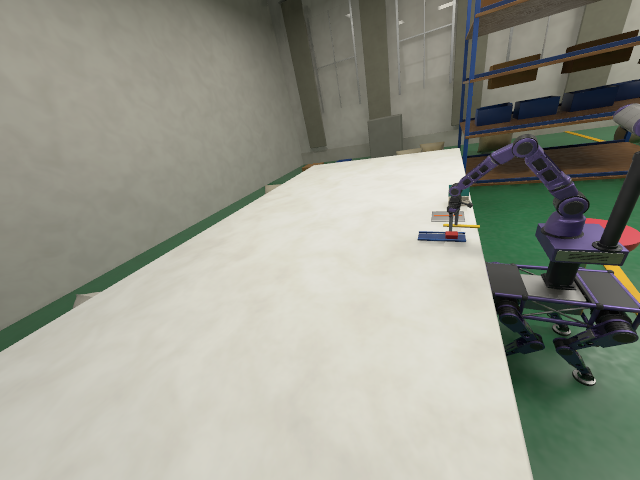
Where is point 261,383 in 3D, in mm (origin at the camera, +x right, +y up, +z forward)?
(-229, -563, 918)

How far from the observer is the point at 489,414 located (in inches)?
27.25

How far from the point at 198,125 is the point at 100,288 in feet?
13.074

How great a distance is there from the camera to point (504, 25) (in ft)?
13.082

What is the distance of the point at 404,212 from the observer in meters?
2.010

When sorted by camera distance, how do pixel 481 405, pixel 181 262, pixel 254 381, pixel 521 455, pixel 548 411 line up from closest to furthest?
pixel 521 455
pixel 481 405
pixel 254 381
pixel 548 411
pixel 181 262

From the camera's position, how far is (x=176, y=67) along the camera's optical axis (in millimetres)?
5030

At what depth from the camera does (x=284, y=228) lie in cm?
222.7

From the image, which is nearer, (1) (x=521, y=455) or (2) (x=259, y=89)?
(1) (x=521, y=455)

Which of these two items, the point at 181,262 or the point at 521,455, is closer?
the point at 521,455

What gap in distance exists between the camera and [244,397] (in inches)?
34.75

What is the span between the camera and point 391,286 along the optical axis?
1248 millimetres

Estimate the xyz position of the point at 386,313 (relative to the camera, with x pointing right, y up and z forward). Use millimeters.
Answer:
(312, -344, 1096)

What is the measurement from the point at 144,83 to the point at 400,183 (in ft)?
17.176

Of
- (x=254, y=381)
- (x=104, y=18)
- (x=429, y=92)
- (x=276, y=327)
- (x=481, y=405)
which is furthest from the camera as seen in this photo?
(x=429, y=92)

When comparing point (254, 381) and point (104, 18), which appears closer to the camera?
point (254, 381)

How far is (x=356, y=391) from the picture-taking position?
2.697 ft

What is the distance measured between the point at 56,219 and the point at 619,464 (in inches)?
238.06

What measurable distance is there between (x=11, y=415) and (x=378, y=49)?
9.007 metres

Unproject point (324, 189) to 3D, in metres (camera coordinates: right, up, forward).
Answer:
(0.060, 0.672, 3.114)

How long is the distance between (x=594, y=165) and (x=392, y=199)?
3995 mm

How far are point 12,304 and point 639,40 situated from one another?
8497 millimetres

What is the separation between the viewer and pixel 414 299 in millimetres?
1137
